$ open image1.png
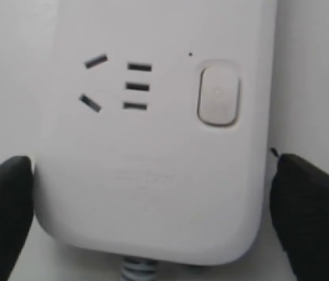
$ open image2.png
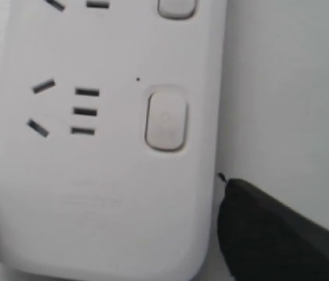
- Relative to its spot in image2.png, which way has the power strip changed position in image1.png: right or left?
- right
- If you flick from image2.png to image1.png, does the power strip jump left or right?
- right
